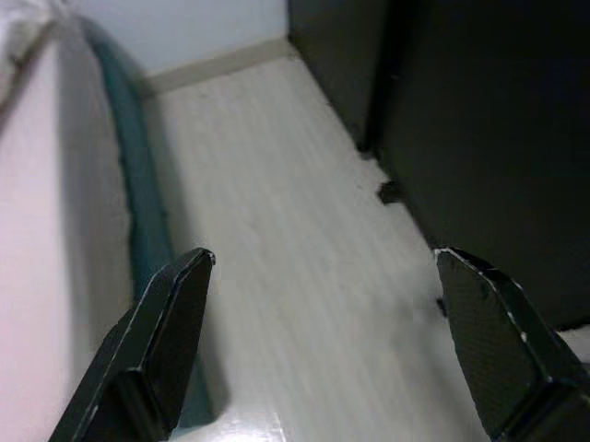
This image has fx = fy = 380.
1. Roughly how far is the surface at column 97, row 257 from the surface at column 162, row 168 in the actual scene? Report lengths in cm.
51.5 cm
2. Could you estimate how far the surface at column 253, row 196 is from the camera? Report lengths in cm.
91.1 cm
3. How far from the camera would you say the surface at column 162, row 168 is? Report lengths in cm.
95.8 cm
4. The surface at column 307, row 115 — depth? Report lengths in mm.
1014 mm
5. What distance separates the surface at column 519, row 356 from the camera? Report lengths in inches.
2.8 in
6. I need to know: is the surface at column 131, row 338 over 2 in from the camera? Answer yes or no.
yes
